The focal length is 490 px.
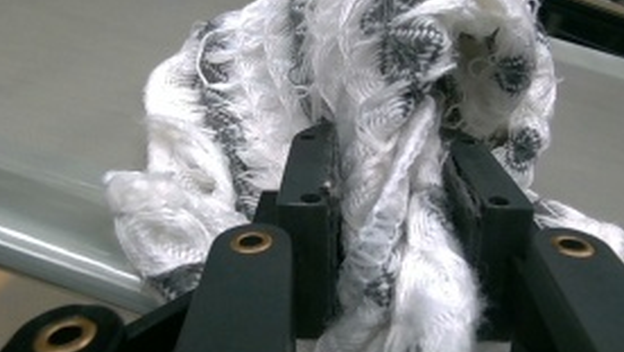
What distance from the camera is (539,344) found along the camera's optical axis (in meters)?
0.069

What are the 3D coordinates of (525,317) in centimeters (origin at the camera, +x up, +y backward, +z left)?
(-2.1, -7.3, -3.2)

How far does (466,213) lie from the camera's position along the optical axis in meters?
0.083

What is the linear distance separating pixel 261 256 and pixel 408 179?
3.3 centimetres

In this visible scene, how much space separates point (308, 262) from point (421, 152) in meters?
0.031

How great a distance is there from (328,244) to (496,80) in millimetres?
52

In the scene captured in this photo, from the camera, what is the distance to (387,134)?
3.60 inches

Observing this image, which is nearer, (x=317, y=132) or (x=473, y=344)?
(x=473, y=344)

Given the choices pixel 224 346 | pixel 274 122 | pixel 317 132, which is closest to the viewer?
pixel 224 346

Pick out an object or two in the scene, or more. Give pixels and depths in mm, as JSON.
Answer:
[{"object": "cloth", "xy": [374, 93], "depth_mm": 94}]

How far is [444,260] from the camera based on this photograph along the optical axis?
0.081 meters

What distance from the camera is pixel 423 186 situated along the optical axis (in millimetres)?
91

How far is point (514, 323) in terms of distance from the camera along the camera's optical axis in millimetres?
77

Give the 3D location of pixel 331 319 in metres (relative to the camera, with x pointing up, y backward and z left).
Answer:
(-0.024, -0.084, -0.003)

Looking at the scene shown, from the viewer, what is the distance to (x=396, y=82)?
9.2 centimetres

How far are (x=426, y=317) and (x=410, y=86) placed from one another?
0.137 feet

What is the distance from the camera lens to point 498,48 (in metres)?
0.096
